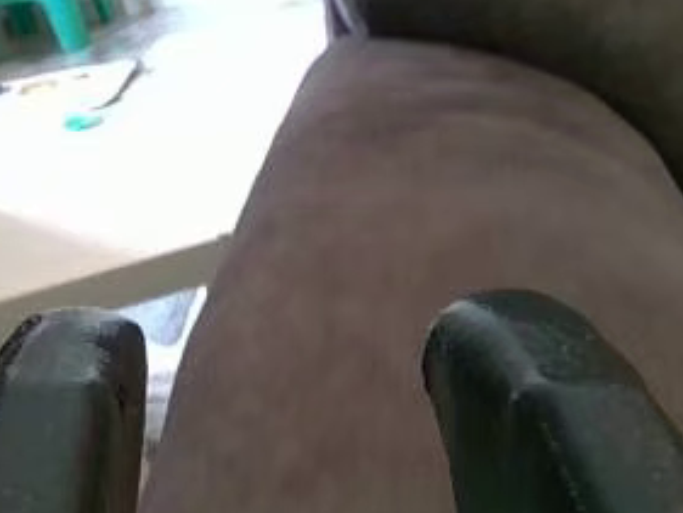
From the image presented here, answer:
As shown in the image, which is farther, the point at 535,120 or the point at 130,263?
the point at 130,263

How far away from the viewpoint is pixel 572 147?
59.6 centimetres

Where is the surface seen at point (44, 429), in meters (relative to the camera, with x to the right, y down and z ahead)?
(-0.022, 0.013, 0.069)

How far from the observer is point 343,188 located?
0.520 meters

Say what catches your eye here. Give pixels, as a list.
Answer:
- sofa armrest [411,407]

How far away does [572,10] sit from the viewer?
69.4 cm

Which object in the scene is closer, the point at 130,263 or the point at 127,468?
the point at 127,468

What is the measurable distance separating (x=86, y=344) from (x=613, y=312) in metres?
0.360

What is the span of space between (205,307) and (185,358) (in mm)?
42

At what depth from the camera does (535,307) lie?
10.2 cm

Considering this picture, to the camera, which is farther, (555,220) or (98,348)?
(555,220)

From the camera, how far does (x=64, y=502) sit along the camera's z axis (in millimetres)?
62

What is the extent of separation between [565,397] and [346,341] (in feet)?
1.008

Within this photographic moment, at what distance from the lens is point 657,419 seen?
7.6 centimetres

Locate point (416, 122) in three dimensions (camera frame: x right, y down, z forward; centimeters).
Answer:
(4.2, -7.9, 59.8)

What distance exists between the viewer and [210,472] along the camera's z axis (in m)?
0.342

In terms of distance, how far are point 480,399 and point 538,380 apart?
0.012 metres

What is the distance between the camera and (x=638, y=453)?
0.234 ft
